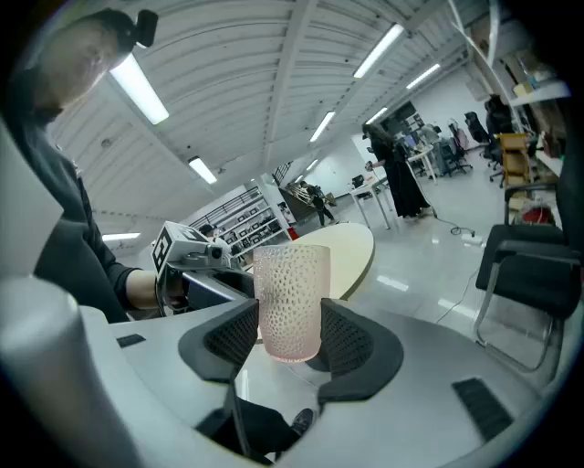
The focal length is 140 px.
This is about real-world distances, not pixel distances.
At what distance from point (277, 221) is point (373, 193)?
2966mm

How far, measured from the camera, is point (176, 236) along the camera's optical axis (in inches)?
6.10

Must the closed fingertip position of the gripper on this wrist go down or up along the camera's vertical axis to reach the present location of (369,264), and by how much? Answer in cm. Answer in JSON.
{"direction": "down", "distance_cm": 6.6}

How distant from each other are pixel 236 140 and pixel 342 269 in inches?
125.44

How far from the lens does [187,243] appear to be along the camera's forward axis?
0.164m

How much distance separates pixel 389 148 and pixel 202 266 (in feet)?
7.310

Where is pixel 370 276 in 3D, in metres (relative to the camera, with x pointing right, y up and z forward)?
(0.864, -0.509, 1.313)

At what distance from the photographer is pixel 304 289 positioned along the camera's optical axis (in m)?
0.095

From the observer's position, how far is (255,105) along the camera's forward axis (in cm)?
190.2

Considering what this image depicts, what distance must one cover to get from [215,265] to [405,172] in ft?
7.361

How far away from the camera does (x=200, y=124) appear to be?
1633 millimetres

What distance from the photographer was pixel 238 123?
2116 mm

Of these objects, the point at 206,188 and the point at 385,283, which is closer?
the point at 385,283

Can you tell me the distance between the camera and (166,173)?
201.6cm

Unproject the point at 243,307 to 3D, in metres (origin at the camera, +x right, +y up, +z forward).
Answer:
(-0.030, -0.051, 0.080)

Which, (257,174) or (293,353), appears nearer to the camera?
(293,353)

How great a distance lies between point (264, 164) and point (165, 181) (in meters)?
2.945

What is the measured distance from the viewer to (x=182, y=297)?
0.143m

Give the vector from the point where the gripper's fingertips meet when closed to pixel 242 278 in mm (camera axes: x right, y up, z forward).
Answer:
(-67, -24, 97)

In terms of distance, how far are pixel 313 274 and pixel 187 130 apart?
2.652 metres

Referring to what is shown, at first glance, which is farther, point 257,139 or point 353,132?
point 353,132

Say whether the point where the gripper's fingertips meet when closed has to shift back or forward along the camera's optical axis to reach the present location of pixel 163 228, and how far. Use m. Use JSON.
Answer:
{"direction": "forward", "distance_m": 0.062}

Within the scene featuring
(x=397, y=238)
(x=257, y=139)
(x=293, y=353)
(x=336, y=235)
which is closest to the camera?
(x=293, y=353)

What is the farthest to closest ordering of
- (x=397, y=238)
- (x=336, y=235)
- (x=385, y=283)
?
1. (x=397, y=238)
2. (x=385, y=283)
3. (x=336, y=235)

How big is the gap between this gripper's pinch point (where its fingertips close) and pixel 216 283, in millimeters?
82

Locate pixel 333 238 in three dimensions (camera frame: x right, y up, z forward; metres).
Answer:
(0.263, -0.055, 0.800)

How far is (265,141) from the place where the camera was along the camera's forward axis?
10.143 ft
